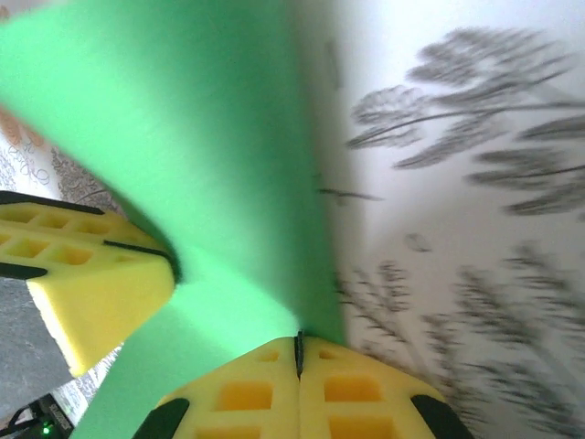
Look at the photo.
Give me the range from the camera to the spot at 403,366. In mm, please.
76 millimeters

Depth to the spot at 90,390, please. In mm, please.
269 millimeters

Estimate the camera's range to the spot at 22,122. In mm, please.
185 millimeters

